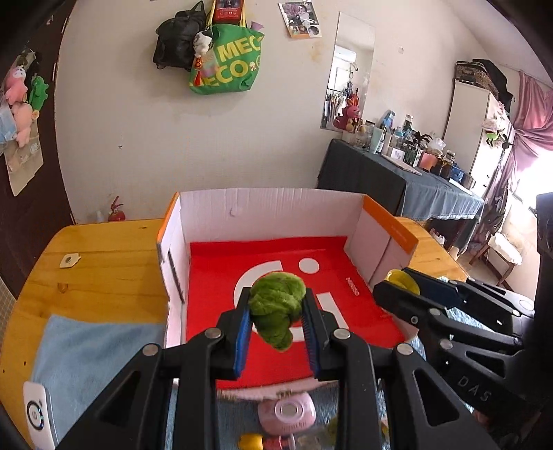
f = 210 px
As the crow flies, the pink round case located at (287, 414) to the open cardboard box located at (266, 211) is 250mm.
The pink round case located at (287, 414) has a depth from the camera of 138mm.
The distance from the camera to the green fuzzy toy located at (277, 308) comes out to 98mm.
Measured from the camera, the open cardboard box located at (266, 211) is 299mm away.
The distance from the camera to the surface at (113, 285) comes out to 243mm.
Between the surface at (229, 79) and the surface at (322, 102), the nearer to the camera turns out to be the surface at (229, 79).
